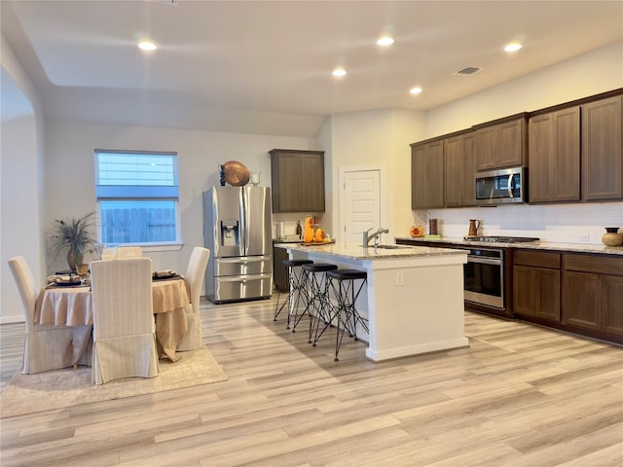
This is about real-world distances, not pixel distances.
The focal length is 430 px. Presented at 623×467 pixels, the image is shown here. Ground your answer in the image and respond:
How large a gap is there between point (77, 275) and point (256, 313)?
2.30 meters

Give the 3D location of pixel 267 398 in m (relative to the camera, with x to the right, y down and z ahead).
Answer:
(-0.30, 1.13, 2.94)

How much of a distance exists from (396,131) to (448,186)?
135 cm

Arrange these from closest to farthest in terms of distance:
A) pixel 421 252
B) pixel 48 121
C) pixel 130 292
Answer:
pixel 130 292 < pixel 421 252 < pixel 48 121

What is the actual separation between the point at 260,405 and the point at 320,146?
5.49m

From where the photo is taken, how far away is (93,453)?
2277mm

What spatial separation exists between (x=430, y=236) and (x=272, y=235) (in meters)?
2.51

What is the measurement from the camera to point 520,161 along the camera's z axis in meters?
5.11

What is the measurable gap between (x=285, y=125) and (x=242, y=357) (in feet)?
15.1

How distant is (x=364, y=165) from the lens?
7094 mm

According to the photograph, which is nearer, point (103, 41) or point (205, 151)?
point (103, 41)

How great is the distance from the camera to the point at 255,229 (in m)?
6.56

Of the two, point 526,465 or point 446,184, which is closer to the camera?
point 526,465

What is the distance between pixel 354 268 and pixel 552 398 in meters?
2.01

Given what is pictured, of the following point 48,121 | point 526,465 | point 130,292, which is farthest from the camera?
point 48,121

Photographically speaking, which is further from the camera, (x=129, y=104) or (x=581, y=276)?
(x=129, y=104)

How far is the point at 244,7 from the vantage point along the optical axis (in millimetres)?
3502

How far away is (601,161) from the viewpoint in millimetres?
4266

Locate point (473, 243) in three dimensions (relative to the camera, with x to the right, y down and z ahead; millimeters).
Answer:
(2028, 128, 5375)

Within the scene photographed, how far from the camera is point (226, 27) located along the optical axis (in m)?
3.87

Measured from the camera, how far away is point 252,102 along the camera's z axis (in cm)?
640

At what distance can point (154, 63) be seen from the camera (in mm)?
4688

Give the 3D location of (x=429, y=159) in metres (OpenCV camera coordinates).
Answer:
(1.84, -1.16, 6.69)
